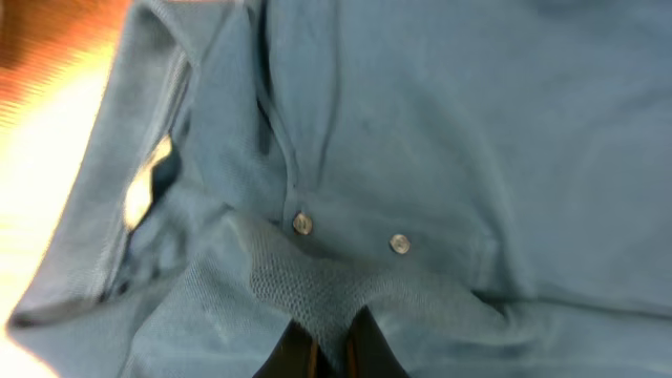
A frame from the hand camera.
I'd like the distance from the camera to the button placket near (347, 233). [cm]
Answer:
approximately 19.0 cm
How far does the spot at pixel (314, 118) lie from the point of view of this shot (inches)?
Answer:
approximately 7.4 in
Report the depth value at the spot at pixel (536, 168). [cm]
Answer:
approximately 22.7 cm
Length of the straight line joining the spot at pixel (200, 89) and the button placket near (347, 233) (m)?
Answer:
approximately 0.105 m
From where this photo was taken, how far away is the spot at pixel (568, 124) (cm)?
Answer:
approximately 23.4 cm
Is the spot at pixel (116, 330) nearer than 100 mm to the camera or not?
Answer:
no
